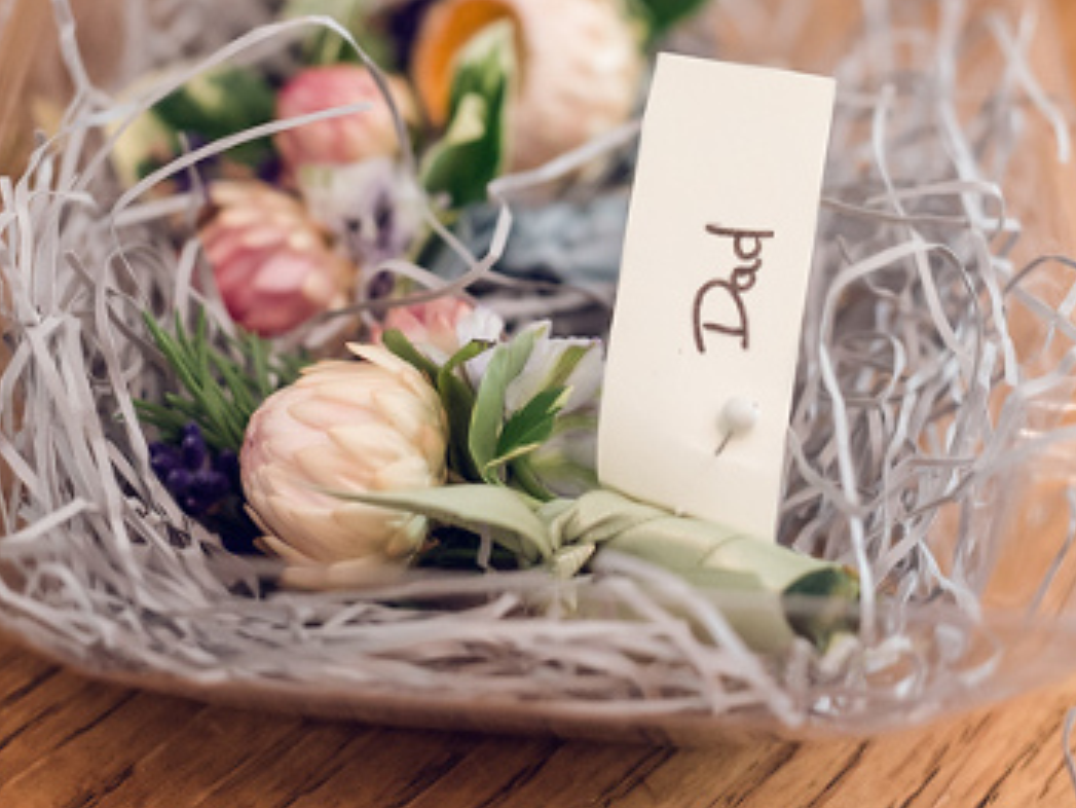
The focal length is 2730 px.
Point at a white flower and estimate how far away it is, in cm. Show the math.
Location: (343, 461)
Edges: (303, 581), (380, 350)
Size in the image = sqrt((380 - 303)^2 + (581 - 350)^2) = 243 px
Actual size ≈ 2.6 cm
Distance = focal length * actual size / size in the image = 2730 * 2.6 / 243 = 29.2 cm
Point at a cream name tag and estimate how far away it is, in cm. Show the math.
Location: (716, 288)
Edges: (685, 510), (741, 66)
Size in the image = sqrt((741 - 685)^2 + (510 - 66)^2) = 448 px
Actual size ≈ 5.0 cm
Distance = focal length * actual size / size in the image = 2730 * 5.0 / 448 = 30.5 cm
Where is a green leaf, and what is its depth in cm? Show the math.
Location: (479, 516)
Edges: (343, 494), (559, 544)
Size in the image = sqrt((559 - 343)^2 + (544 - 494)^2) = 222 px
Actual size ≈ 2.3 cm
Distance = focal length * actual size / size in the image = 2730 * 2.3 / 222 = 28.3 cm
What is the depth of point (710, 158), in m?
0.31
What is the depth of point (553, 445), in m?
0.31
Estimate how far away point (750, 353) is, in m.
0.30
